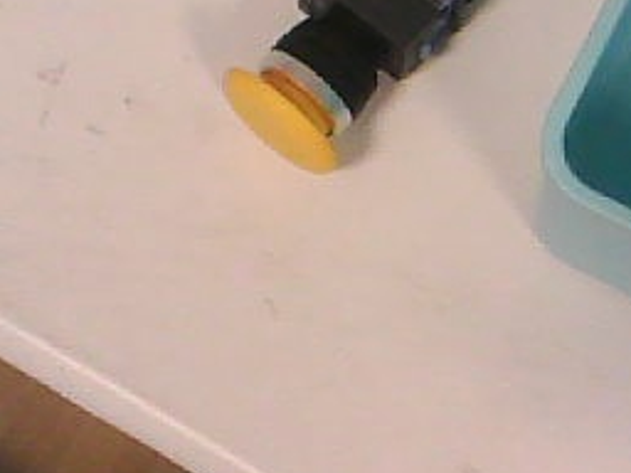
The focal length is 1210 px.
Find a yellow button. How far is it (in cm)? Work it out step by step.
Position in the image: (279, 117)
Opposite edges: (229, 70), (336, 161)
Span in the image = sqrt((336 - 229)^2 + (161 - 70)^2) = 140 px
Actual span ≈ 3.6 cm
Depth = focal length * actual span / span in the image = 1210 * 3.6 / 140 = 31.1 cm
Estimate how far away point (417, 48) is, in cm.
32.4
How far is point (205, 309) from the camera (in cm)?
33.3
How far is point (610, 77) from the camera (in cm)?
34.1
